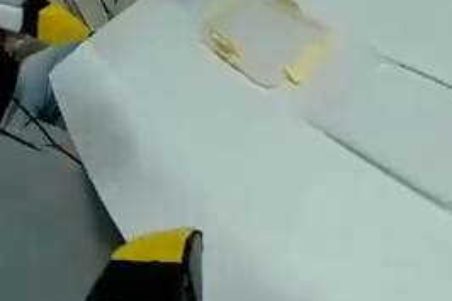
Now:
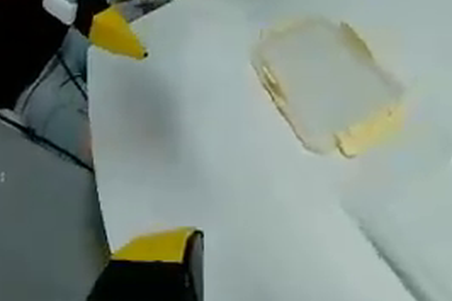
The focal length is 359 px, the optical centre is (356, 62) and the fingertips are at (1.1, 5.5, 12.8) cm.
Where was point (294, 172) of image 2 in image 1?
[254, 106]
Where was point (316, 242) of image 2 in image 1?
[287, 151]
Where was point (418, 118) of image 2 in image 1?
[346, 44]
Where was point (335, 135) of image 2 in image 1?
[284, 70]
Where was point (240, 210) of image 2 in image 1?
[216, 146]
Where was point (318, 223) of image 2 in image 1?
[285, 137]
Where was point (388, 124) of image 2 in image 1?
[323, 53]
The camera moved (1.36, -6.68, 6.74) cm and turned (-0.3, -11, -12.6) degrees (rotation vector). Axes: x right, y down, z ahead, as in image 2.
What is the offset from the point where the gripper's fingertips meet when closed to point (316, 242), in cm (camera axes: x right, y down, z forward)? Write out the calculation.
Same point in image 1: (287, 151)
Lens distortion: too large to triangulate
Depth ≈ 24.1 cm
Right of the camera ≈ -2.9 cm
Down from the camera ≈ 13.3 cm
From the fingertips = (right, down, depth) - fingertips = (-2.9, 13.3, 24.1) - (1.1, 5.5, 12.8) = (-4.0, 7.8, 11.3) cm
Would the fingertips close on that exact spot? no
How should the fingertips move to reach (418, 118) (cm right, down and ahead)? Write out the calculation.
Same point in image 1: (346, 44)
Lens distortion: small
Corrected for the turn = (346, 44) rotated by (0.3, 11, 12.6) degrees = (419, 48)
Disparity in y = 48 - 118 = -70 px
Pixels from centre = 48 - 62 = -14 px
Depth = (focal length × move down - pixels from centre × move ahead) / disparity = (359 × (-6.68) - (-14) × 6.74) / (-70) = (-2398.12 - (-94.36)) / (-70) = -2303.76 / (-70) = 32.9 cm
Right of the camera ≈ 5.9 cm
Down from the camera ≈ 5.2 cm
From the fingertips = (right, down, depth) - fingertips = (5.9, 5.2, 32.9) - (1.1, 5.5, 12.8) = (4.8, -0.3, 20.1) cm
Would the fingertips close on that exact spot? no
